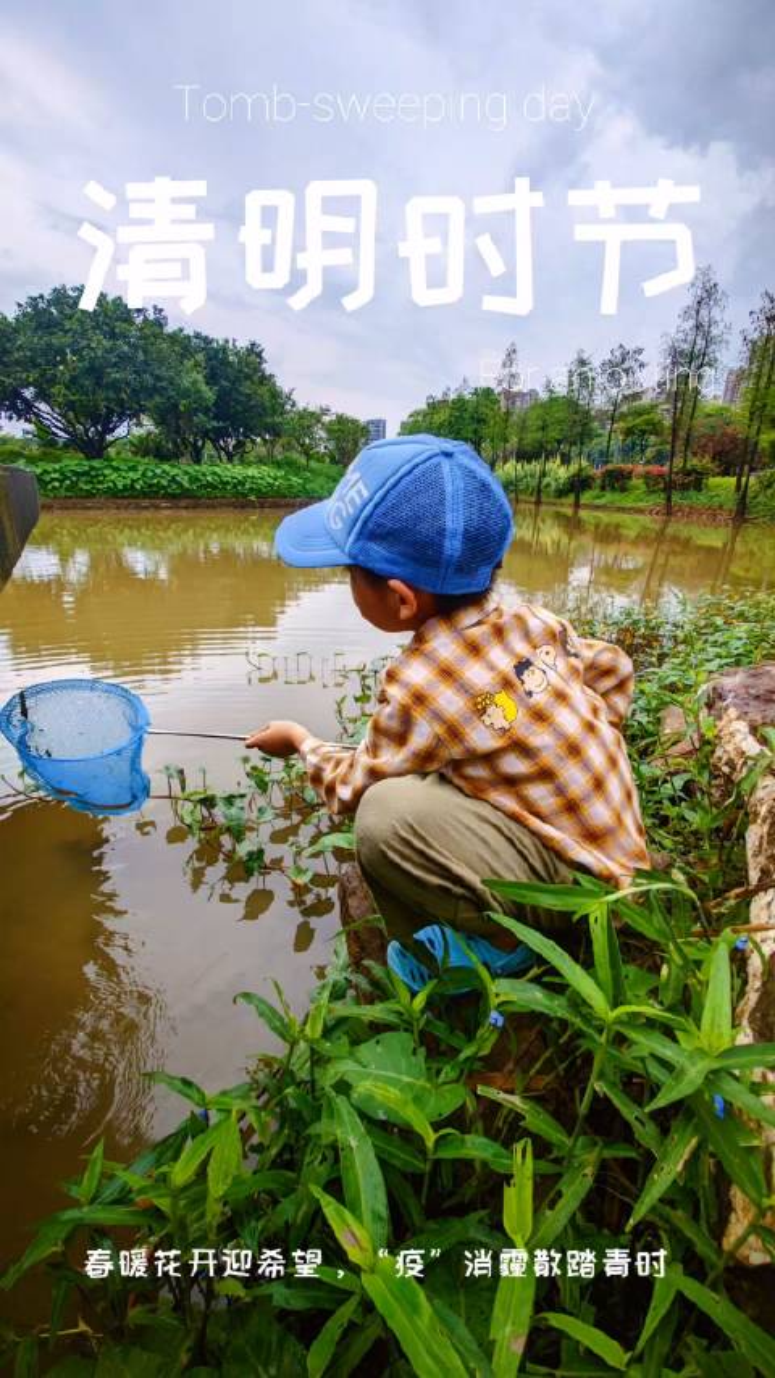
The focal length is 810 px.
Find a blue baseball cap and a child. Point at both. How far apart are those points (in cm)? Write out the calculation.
Blue baseball cap: at (407, 517), depth ≈ 77.0 cm
Child: at (460, 707), depth ≈ 77.0 cm
Difference in the image plane ≈ 18.8 cm
Depth difference = 77.0 − 77.0 = 0.0 cm
Straight-line distance = √(difference in the image plane² + depth difference²) = √(18.8² + 0.0²) = 18.8 cm
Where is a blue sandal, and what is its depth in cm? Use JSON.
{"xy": [454, 957], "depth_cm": 83.5}
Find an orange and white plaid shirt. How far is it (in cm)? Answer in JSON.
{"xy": [507, 730], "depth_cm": 77.2}
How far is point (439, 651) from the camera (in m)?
0.785
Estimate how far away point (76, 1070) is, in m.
0.916
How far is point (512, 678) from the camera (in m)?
0.780
